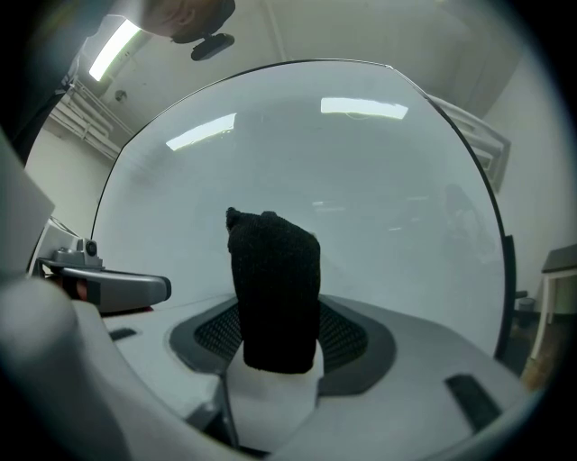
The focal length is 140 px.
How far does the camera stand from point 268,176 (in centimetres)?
15.9

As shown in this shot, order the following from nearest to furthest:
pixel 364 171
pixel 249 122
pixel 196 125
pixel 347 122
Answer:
pixel 364 171, pixel 347 122, pixel 249 122, pixel 196 125

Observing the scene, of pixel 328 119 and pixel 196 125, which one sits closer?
pixel 328 119

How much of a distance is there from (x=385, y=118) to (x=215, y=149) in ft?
0.967

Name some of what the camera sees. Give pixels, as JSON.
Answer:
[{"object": "eraser", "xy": [275, 288]}]

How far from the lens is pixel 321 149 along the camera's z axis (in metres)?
0.159

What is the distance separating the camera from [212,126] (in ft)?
0.680

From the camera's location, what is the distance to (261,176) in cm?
16.0

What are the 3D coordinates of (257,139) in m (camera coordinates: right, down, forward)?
(-0.044, -0.134, 0.178)

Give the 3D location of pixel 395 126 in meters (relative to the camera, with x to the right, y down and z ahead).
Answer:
(0.185, -0.177, 0.163)

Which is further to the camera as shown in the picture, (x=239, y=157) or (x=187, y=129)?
(x=187, y=129)

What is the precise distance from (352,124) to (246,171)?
0.571ft

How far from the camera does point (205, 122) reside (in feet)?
0.714

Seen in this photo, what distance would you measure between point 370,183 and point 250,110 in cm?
24.5

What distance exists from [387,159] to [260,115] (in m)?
0.215

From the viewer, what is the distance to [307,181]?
15.2cm

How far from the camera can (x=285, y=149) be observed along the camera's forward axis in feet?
0.544

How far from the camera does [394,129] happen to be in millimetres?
162
